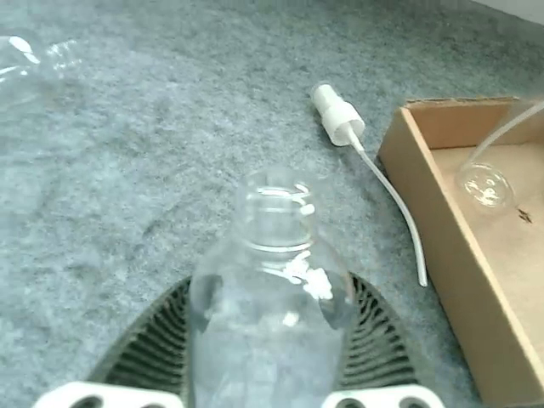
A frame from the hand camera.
(1) How far back from the lens is the spot at pixel column 505, row 58, in millimeters? Digits only.
Solution: 336
(2) Which is the closer of the two, the spot at pixel column 528, row 387 or the spot at pixel column 297, row 115?
Solution: spot at pixel column 528, row 387
(3) Say which is more distant from the camera: the spot at pixel column 147, row 229 or the spot at pixel column 507, row 104.
Solution: spot at pixel column 507, row 104
(4) Please report the distance between the lens and the spot at pixel column 119, row 335. I need it in millimeters. Digits only.
Solution: 173
(5) what is distance of the spot at pixel column 5, row 325 to the camera
I need it in millimeters. Digits only.
Solution: 167
(6) Length of the straight line joining the spot at pixel column 505, row 58 and the spot at pixel column 507, row 104, in millimeters? Digits only.
Solution: 127
